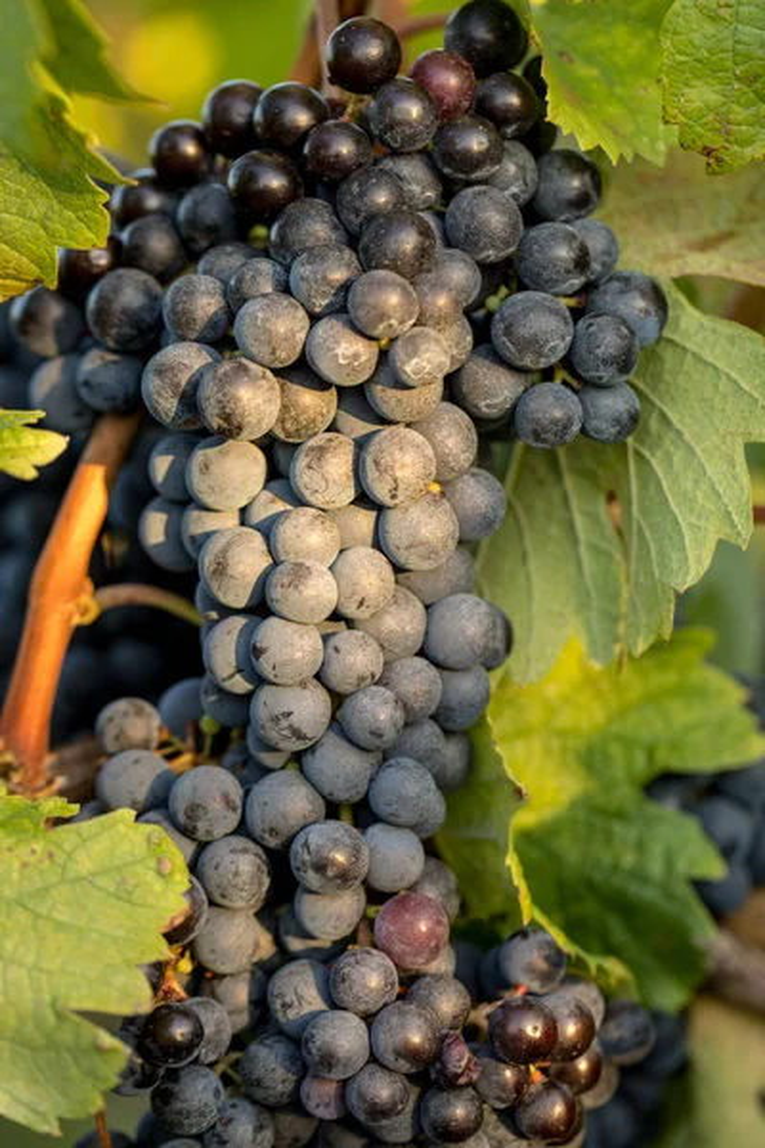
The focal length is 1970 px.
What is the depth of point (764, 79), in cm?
33.7
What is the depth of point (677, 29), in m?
0.33
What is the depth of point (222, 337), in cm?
33.8
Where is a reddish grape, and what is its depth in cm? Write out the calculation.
Position in the image: (412, 930)
Opposite edges: (379, 913), (444, 946)
Size in the image = √((444 - 379)² + (946 - 913)²) = 73 px
Physical size ≈ 1.2 cm
Depth = focal length · physical size / size in the image = 1970 · 1.2 / 73 = 32.4 cm
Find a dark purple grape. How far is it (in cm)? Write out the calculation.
Position in the image: (232, 117)
Opposite edges: (226, 157), (236, 81)
Size in the image = √((236 - 226)² + (157 - 81)²) = 77 px
Physical size ≈ 1.4 cm
Depth = focal length · physical size / size in the image = 1970 · 1.4 / 77 = 35.8 cm
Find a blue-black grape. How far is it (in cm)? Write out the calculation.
Position in the image: (176, 383)
Opposite edges: (165, 425), (188, 343)
Size in the image = √((188 - 165)² + (425 - 343)²) = 85 px
Physical size ≈ 1.4 cm
Depth = focal length · physical size / size in the image = 1970 · 1.4 / 85 = 32.4 cm
